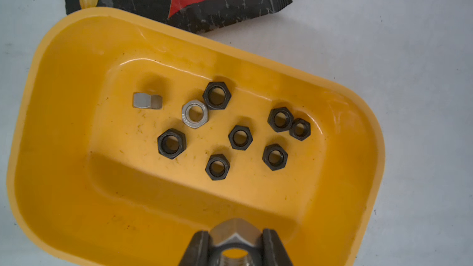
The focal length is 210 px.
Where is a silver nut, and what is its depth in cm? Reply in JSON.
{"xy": [234, 262], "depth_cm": 9.0}
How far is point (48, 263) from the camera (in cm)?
21.4
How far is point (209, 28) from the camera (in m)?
0.194
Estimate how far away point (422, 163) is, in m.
0.210
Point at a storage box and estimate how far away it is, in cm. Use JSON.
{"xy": [55, 195], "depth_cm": 16.9}
